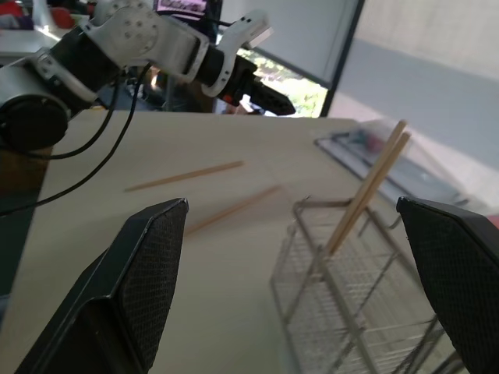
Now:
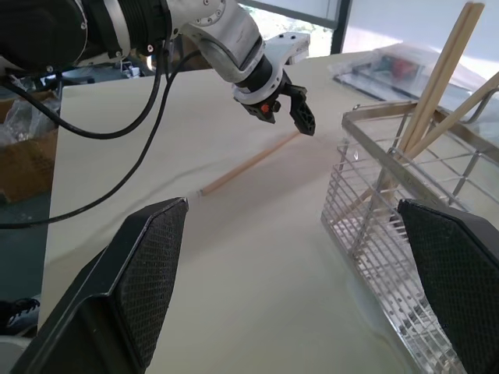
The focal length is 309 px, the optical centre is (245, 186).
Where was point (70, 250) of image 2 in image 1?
[38, 276]
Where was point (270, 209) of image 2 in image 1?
[227, 263]
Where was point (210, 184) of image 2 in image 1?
hidden
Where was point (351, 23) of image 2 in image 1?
[341, 89]
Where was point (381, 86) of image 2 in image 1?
[354, 157]
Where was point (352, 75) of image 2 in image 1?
[330, 142]
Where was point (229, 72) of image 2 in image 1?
moved
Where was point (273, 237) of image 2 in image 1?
[224, 291]
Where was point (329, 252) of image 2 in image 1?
[270, 313]
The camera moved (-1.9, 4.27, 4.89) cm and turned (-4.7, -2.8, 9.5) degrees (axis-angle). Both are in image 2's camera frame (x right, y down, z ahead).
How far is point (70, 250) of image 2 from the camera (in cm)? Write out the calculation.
In image 1: (38, 276)
Lens distortion: small
Corrected for the turn = (38, 276) rotated by (4.7, 2.8, -9.5) degrees = (78, 277)
Parallax in y = 277 − 250 = 27 px
Pixels from centre = 277 − 186 = 91 px
Depth = (focal length × move down − pixels from centre × move ahead) / parallax = (309 × 4.27 − 91 × 4.89) / 27 = (1319.43 − 444.99) / 27 = 874.44 / 27 = 32.4 cm
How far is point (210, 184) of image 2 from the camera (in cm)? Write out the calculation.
In image 1: hidden, so can't triangulate
Depth ≈ 39.9 cm
